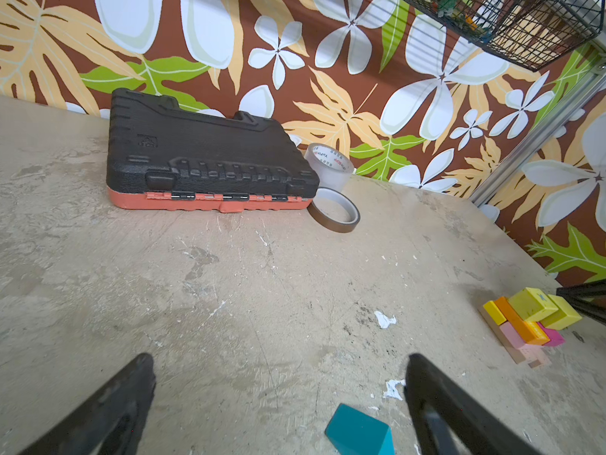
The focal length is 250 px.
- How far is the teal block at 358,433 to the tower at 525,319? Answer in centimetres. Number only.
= 28.7
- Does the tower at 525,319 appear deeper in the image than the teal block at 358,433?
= yes
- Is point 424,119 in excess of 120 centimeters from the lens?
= no
